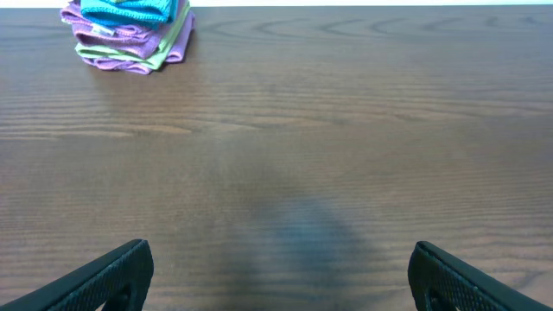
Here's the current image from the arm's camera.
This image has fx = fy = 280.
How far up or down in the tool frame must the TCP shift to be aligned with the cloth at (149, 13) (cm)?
up by 7.9 cm
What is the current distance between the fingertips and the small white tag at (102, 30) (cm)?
about 35.4 cm
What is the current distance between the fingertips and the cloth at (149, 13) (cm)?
about 33.2 cm
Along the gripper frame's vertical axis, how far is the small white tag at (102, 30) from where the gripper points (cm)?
up by 6.1 cm
